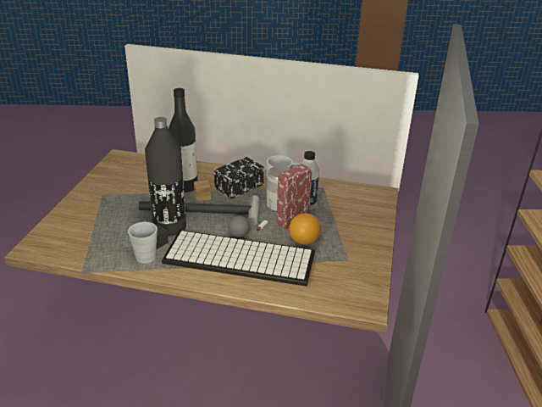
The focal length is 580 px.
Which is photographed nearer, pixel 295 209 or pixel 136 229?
pixel 136 229

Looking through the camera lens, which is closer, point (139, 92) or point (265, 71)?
point (265, 71)

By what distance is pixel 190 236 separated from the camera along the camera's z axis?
57.93 inches

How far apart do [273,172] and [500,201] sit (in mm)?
1927

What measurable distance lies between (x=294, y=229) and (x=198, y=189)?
332 mm

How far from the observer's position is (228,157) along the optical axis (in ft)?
6.71

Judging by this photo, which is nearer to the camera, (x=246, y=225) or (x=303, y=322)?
(x=246, y=225)

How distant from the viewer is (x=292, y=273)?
1361 mm

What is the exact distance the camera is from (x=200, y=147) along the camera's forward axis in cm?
205.0

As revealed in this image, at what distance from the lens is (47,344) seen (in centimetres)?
214.9

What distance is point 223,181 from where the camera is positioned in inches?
65.12

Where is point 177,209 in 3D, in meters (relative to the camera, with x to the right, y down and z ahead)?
(-0.239, 0.014, 1.468)

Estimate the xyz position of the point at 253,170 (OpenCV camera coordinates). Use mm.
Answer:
(-50, -95, 1671)

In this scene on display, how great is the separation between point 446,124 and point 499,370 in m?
1.22

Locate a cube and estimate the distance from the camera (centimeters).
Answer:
[202, 190], 162.9 centimeters

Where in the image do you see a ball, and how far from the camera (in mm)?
(239, 226), 1467 mm

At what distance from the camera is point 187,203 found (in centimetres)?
159.1

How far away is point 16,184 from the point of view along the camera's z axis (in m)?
3.09

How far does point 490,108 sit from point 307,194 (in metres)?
2.97
